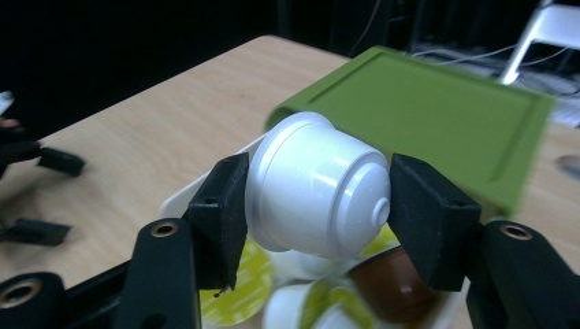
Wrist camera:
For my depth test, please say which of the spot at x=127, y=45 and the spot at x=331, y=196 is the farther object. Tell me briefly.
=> I'd go with the spot at x=127, y=45.
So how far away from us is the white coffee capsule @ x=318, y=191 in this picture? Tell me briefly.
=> 0.082 m from the camera.
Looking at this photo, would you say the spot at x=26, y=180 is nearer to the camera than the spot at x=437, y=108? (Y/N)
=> N
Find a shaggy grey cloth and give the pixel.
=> I can't answer that: there isn't a shaggy grey cloth in the photo.
